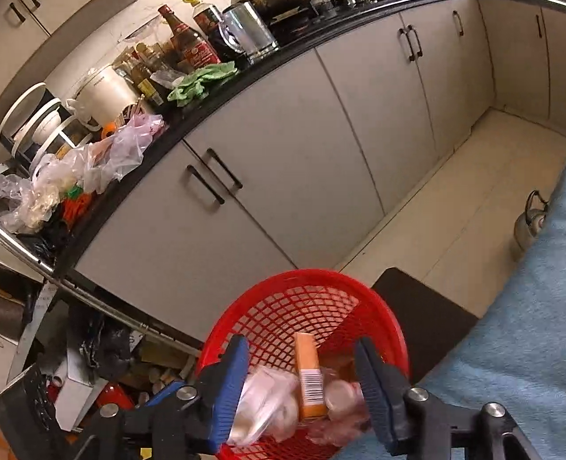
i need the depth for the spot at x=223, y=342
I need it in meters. approximately 0.273 meters
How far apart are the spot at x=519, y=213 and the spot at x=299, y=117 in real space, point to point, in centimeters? approximately 88.1 centimeters
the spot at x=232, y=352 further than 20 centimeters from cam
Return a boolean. false
